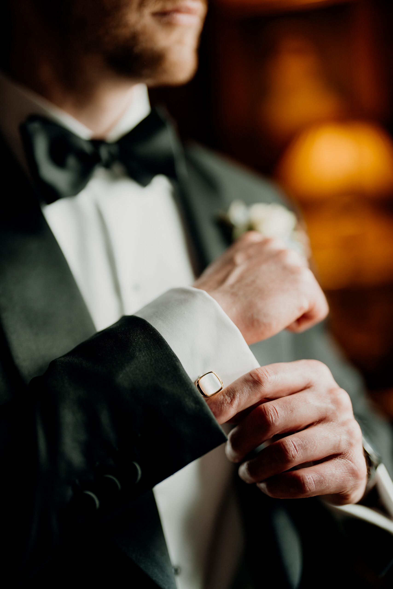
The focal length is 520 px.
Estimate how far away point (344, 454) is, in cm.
30.8
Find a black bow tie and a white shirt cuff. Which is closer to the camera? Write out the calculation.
Black bow tie: at (83, 156), depth ≈ 40.5 cm
White shirt cuff: at (200, 334), depth ≈ 30.9 cm
Comparison: 30.9 < 40.5
Closer to the camera: white shirt cuff
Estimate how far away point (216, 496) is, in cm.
39.1
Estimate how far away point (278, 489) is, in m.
0.298
